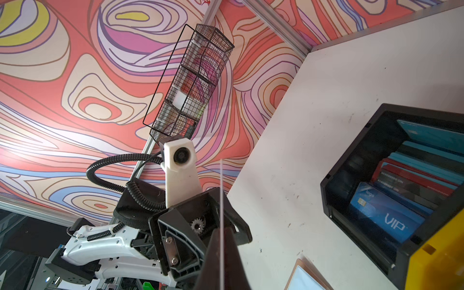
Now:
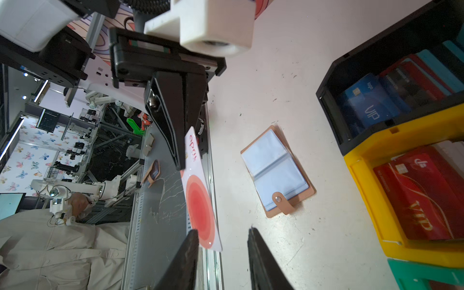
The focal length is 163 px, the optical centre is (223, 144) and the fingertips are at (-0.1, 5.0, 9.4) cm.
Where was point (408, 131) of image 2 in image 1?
[445, 247]
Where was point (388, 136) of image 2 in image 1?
[432, 261]
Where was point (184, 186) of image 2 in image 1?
out of view
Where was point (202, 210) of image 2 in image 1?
out of view
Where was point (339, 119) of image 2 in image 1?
[364, 239]
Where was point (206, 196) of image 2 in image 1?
out of view
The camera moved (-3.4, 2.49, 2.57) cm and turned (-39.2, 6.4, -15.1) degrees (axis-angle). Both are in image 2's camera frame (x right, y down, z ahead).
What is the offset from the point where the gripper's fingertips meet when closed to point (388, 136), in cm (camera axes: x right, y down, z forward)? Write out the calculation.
Match in image 1: (432, 261)
Lens distortion: small
With the camera's turn undone = (432, 261) rotated by (39.2, -6.4, 15.1) degrees = (338, 162)
Shift in x = 338 - 388 = -50 px
Pixels from centre = 338 - 223 = 115 px
Depth = (focal length * move right - pixels from centre * move ahead) / shift = (163 * (-3.4) - 115 * 2.57) / (-50) = (-554.2 - 295.55) / (-50) = -849.75 / (-50) = 17.0 cm
Right of the camera = (x - centre x) * depth / focal length = (388 - 223) * 17.0 / 163 = 17.2 cm
Down from the camera = (y - centre y) * depth / focal length = (136 - 144) * 17.0 / 163 = -0.8 cm
Offset = (right, down, depth) - fingertips = (17.2, -0.8, 17.0) - (-0.1, 5.0, 9.4) = (17.3, -5.8, 7.6) cm
Is that point where the fingertips would close? no
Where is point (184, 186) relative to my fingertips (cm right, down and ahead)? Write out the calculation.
Match in image 1: out of view, so can't triangulate
Estimated depth ~ 15.3 cm
Right of the camera ~ -3.6 cm
Down from the camera ~ 3.7 cm
Offset = (right, down, depth) - fingertips = (-3.6, 3.7, 15.3) - (-0.1, 5.0, 9.4) = (-3.5, -1.3, 5.9) cm
Is that point where the fingertips would close? no
